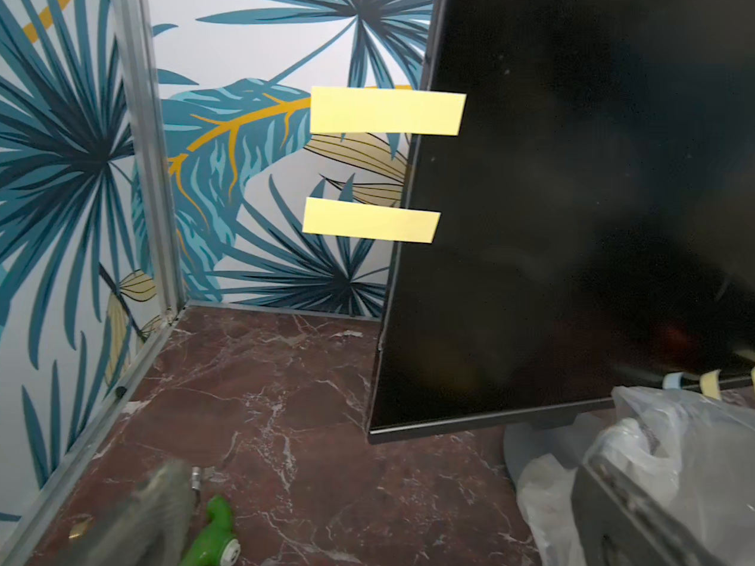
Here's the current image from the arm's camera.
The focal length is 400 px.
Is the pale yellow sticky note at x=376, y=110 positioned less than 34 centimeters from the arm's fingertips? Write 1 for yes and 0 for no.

1

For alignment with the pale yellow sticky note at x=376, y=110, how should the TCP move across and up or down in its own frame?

left by 0.2 centimeters; up by 5.7 centimeters

